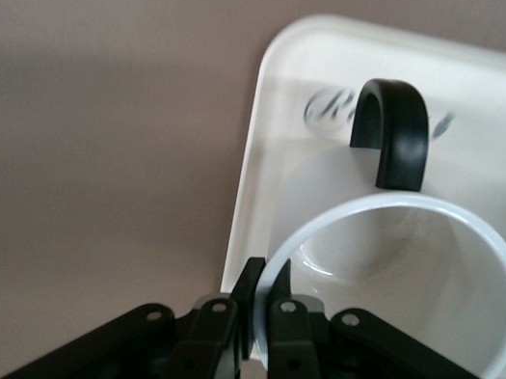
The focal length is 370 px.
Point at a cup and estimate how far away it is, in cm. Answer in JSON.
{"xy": [370, 236], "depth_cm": 20.4}
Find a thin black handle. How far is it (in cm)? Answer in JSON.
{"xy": [389, 122], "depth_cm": 12.5}
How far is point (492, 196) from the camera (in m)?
0.23
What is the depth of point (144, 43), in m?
0.21
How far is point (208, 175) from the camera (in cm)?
23.0
